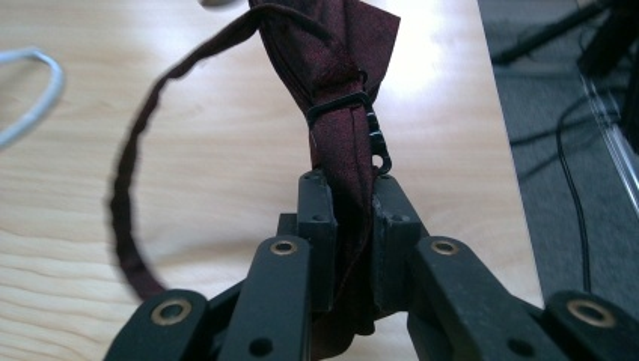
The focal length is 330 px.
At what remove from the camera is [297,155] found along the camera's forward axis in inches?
8.48

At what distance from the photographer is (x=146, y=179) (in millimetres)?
214

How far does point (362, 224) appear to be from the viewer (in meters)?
0.088

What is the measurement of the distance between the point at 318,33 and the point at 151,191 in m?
0.165

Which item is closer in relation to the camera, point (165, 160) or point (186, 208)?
point (186, 208)

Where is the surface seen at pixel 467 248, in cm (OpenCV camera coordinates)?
(3.3, 1.5, 7.2)

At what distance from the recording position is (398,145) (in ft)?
0.700

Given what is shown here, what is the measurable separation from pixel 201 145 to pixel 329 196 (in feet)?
0.543

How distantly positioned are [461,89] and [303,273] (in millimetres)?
219

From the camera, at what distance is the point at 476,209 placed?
184 mm

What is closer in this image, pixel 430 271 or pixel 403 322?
pixel 430 271

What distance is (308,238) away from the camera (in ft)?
0.253

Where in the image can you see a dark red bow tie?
[332, 68]

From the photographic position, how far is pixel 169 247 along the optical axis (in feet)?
0.612

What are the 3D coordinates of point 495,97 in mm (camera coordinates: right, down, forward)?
(124, -59, 229)

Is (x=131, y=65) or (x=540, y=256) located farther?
(x=540, y=256)

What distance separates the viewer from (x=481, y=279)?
6.2cm

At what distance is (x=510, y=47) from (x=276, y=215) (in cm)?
128.8
